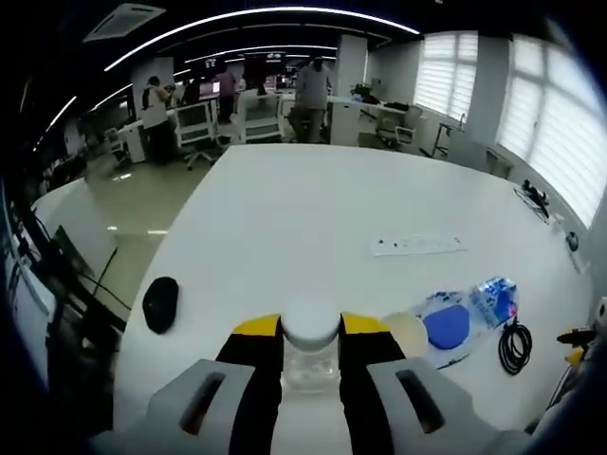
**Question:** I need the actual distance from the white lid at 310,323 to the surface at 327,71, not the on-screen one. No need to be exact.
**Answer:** 274 cm

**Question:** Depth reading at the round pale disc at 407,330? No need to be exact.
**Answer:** 19 cm

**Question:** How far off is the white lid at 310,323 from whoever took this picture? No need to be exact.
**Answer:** 9 cm

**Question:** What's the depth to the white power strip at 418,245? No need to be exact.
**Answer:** 39 cm

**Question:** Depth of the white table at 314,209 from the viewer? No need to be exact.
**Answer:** 47 cm

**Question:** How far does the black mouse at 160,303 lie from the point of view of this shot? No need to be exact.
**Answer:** 23 cm

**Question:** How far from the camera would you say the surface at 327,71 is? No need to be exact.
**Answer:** 197 cm

